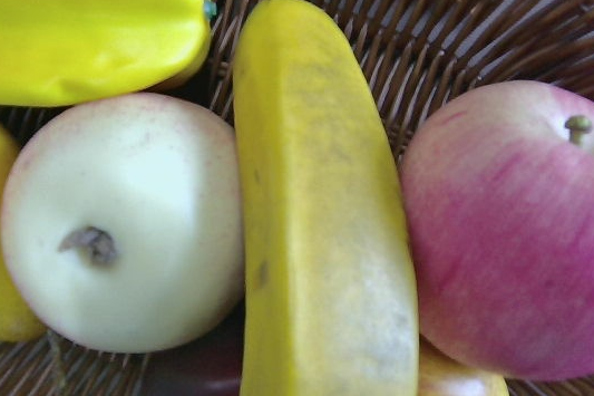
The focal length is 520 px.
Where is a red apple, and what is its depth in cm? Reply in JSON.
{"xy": [516, 233], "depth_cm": 11.5}
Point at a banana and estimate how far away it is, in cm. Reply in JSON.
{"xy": [321, 245], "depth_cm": 11.5}
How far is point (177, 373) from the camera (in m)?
0.159
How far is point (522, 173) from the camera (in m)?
0.117
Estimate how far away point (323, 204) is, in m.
0.120
